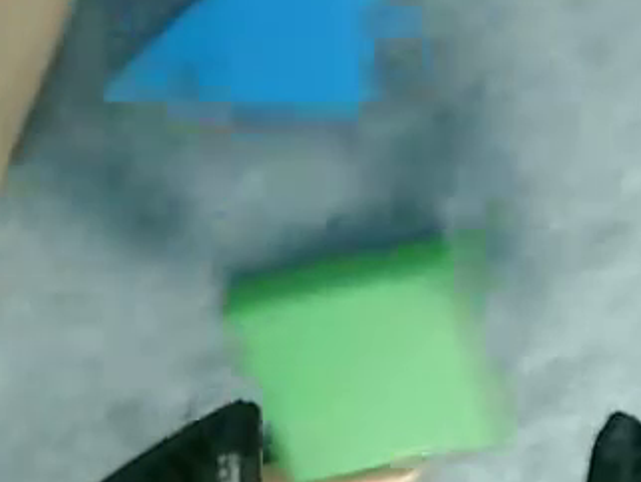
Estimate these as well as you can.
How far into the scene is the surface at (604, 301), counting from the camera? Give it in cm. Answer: 14.1 centimeters
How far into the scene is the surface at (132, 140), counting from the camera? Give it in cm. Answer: 13.2 centimeters
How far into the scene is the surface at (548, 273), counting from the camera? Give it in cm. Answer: 13.9 centimeters
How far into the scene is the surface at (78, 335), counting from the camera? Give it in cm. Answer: 14.7 centimeters
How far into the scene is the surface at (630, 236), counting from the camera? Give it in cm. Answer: 13.6 centimeters
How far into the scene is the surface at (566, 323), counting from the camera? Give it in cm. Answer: 14.3 centimeters
